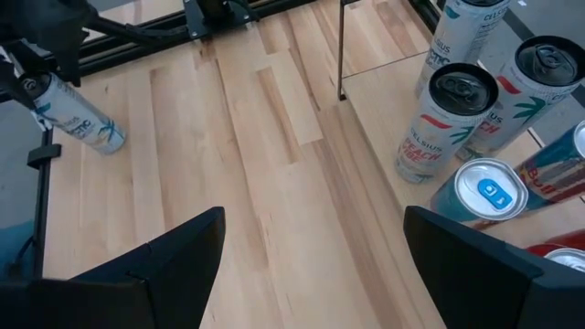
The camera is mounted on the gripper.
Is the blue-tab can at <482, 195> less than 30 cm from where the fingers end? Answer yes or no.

Yes

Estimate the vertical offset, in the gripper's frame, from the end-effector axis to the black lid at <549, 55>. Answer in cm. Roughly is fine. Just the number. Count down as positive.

-6

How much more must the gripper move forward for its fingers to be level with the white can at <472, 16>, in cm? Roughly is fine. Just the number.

23

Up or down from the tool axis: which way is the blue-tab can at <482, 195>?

down

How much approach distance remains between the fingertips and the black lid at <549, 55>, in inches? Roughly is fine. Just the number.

7

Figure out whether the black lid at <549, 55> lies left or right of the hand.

right

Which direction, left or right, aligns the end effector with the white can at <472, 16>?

right

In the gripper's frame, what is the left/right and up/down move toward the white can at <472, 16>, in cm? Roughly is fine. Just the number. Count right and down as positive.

(17, -9)

